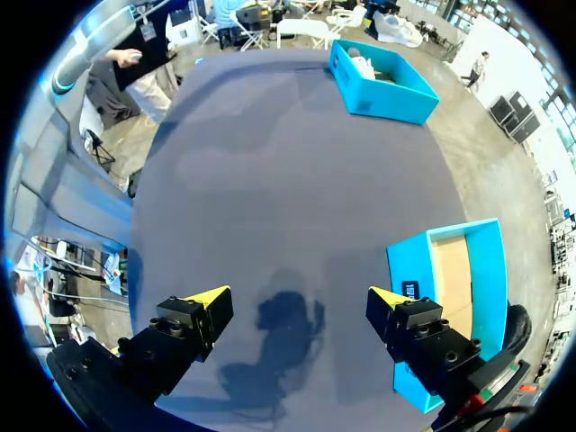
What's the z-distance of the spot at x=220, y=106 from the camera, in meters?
Approximately 0.489 meters.

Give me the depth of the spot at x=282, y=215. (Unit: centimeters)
Approximately 39.4 centimeters.

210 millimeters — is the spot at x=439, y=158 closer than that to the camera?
No.

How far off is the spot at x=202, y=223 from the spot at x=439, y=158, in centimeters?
Approximately 72.4 centimeters.

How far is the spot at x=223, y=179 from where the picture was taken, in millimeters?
Approximately 411 millimeters.

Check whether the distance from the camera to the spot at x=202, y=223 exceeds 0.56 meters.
No.

